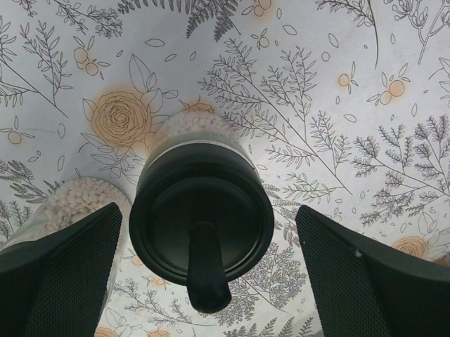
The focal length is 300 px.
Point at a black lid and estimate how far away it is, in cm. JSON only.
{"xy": [200, 189], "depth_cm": 11.9}
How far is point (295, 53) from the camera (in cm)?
20.8
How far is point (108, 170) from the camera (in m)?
0.228
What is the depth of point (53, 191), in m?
0.231
